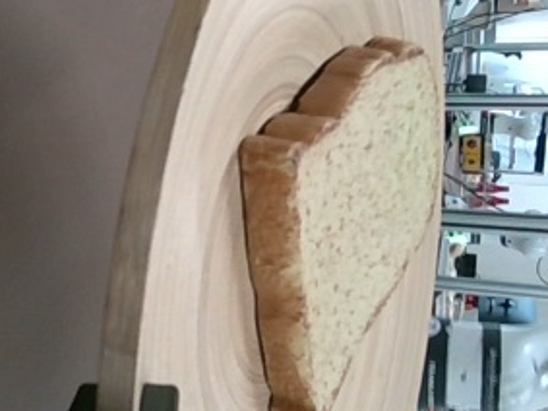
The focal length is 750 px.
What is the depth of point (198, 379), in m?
0.205
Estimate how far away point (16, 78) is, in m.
0.323
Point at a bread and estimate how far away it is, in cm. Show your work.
Location: (341, 169)
Opposite edges: (339, 53), (339, 384)
Size in pixels = 384 - 53 = 331 px
Physical size ≈ 11.8 cm
Distance = focal length · physical size / size in pixels = 750 · 11.8 / 331 = 26.7 cm
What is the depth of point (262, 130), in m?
0.238
